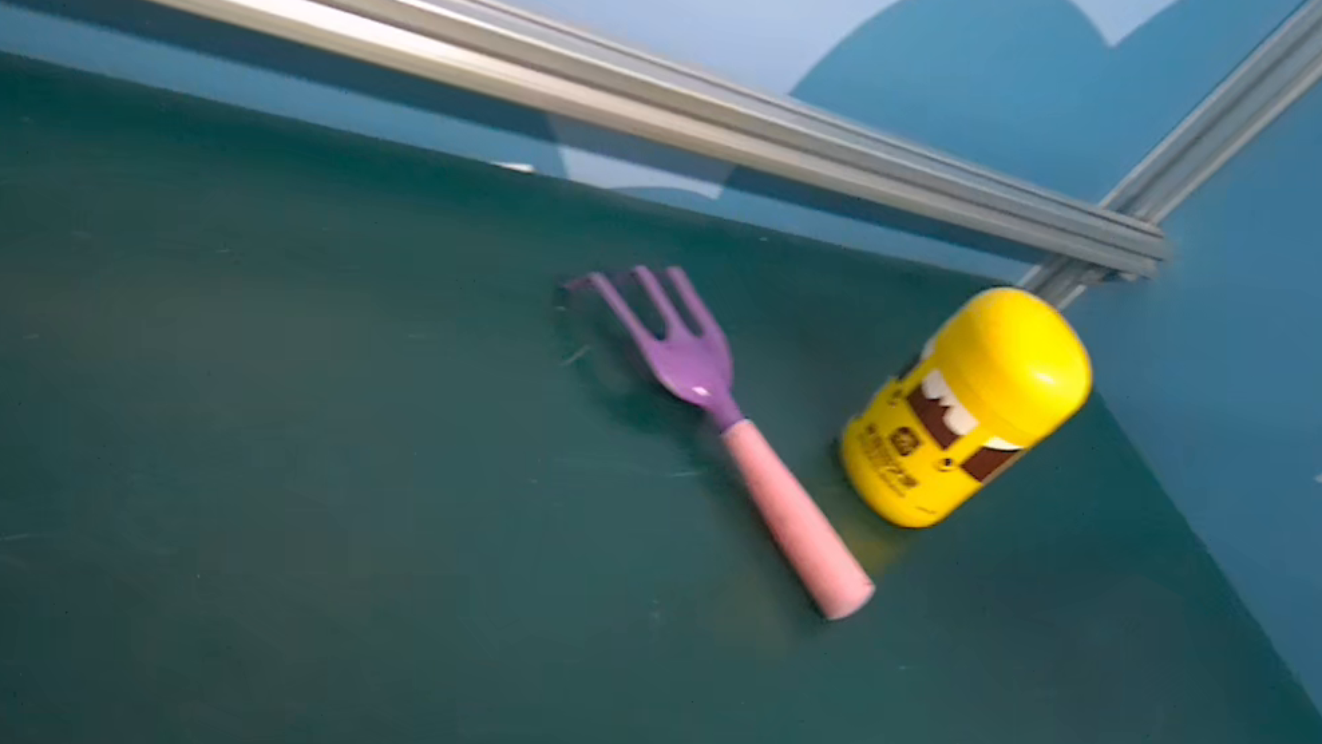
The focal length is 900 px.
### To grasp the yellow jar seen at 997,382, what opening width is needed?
approx. 63 mm

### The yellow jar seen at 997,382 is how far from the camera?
approx. 414 mm

